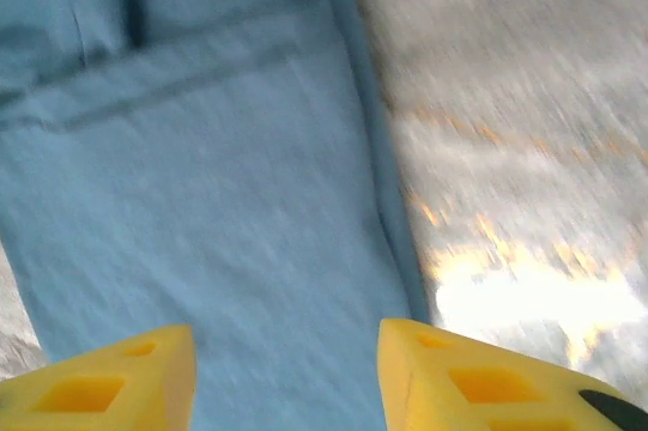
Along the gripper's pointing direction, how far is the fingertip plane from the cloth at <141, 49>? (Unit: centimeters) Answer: About 8.1 centimeters
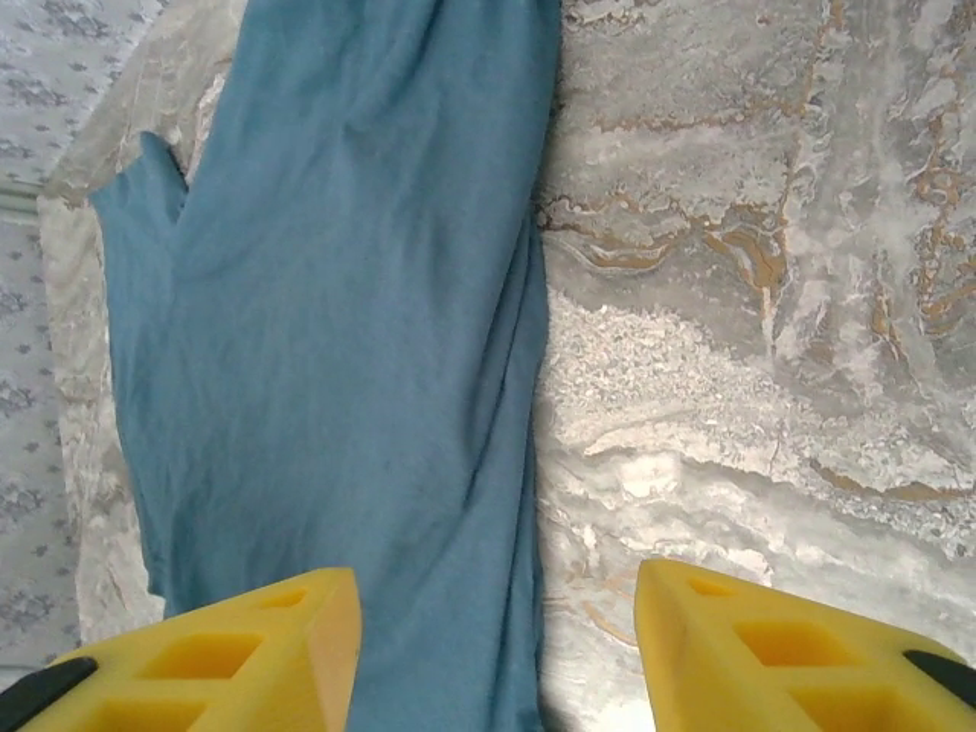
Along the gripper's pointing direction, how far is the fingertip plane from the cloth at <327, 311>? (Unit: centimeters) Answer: About 21.8 centimeters
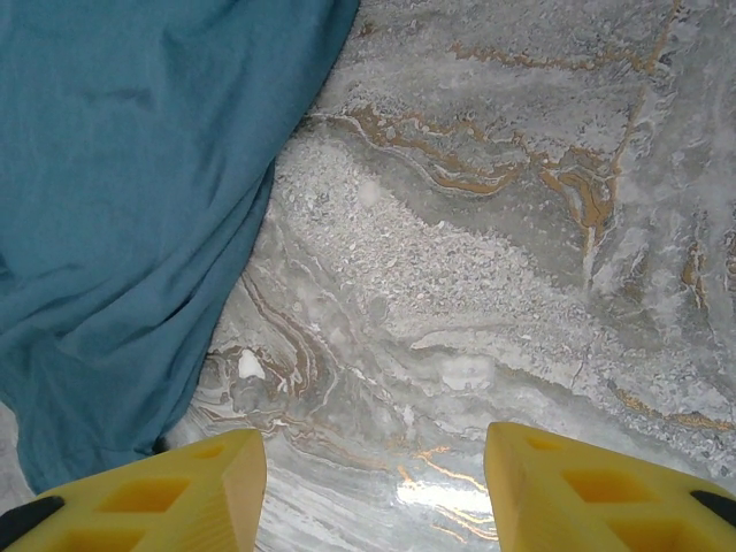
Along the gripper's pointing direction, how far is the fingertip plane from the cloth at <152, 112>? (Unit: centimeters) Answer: About 19.8 centimeters
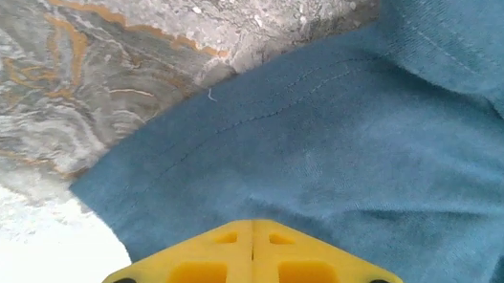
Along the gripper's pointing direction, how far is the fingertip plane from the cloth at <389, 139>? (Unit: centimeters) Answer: About 3.5 centimeters
